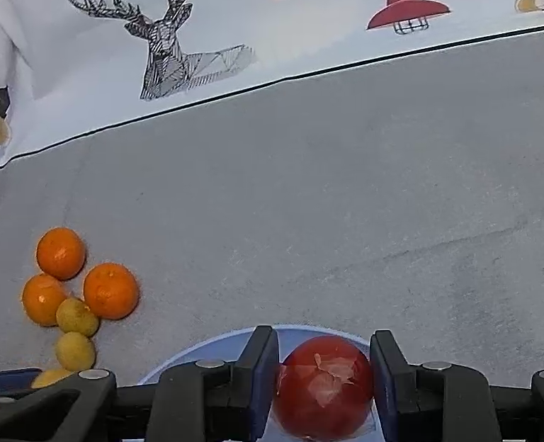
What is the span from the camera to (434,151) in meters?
0.35

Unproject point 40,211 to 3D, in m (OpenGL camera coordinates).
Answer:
(-0.212, 0.008, -0.453)

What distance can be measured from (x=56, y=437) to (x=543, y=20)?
0.49 meters

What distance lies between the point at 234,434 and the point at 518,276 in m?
0.23

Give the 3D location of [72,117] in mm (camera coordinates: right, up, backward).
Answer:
(-221, 112, -547)

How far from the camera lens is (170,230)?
1.266 feet

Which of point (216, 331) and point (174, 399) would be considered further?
point (216, 331)

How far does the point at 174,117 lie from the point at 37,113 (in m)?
0.22

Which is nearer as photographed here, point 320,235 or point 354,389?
point 354,389

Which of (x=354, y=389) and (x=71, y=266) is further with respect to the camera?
(x=71, y=266)

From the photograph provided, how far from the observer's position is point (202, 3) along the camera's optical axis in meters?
0.54

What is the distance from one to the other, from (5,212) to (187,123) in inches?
7.98

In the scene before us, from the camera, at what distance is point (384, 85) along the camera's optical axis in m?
0.42

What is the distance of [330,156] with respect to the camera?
0.38 meters

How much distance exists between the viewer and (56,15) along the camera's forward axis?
54.2 centimetres

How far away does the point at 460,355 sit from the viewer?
0.25 meters

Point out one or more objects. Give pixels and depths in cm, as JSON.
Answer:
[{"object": "red fruit", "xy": [325, 398], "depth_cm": 12.8}]

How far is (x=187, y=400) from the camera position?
8.7cm
